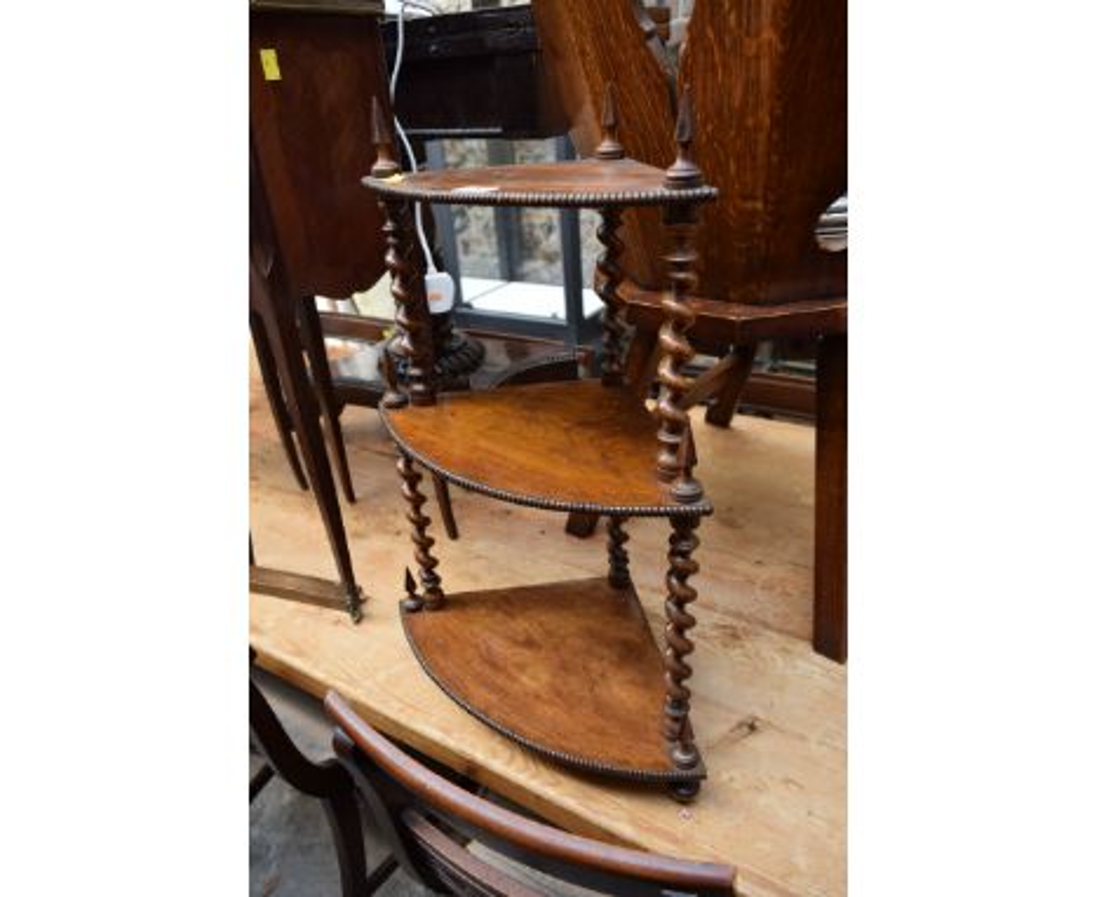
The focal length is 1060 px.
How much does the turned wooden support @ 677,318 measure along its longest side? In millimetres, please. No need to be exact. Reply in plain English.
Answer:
I'd guess 422 millimetres.
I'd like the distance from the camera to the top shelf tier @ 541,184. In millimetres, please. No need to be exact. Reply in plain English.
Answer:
About 1169 millimetres from the camera.
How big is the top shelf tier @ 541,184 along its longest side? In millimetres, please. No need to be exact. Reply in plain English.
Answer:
Best guess, 388 millimetres.
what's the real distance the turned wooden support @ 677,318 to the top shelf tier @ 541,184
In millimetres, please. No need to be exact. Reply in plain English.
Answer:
221 millimetres or so.
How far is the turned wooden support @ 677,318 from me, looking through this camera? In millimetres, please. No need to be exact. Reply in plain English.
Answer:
I'd estimate 1103 millimetres.
